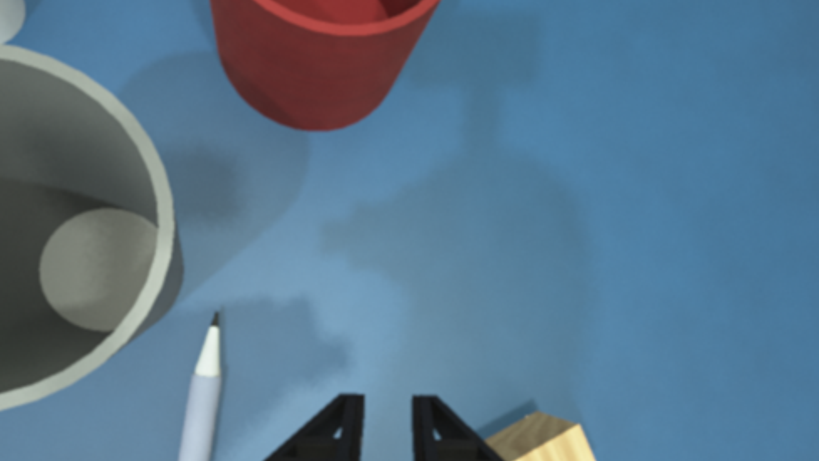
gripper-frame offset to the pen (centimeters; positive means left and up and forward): 7.1, -6.4, 7.9
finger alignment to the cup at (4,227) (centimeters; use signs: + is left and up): 12.1, 1.5
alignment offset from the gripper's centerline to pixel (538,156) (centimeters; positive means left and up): -6.7, 2.3
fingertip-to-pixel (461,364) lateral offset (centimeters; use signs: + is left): -2.9
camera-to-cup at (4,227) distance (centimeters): 17.5
